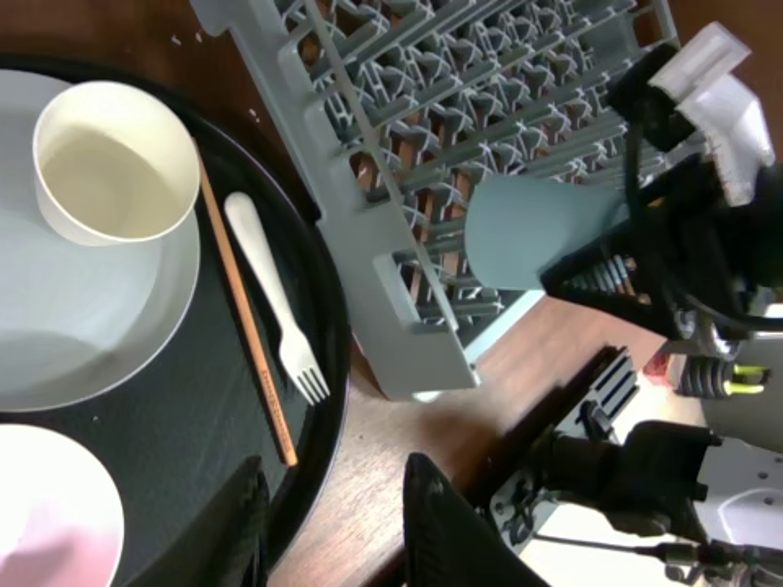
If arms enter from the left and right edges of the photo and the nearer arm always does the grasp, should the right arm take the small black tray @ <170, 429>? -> no
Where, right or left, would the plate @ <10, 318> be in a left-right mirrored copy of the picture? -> right
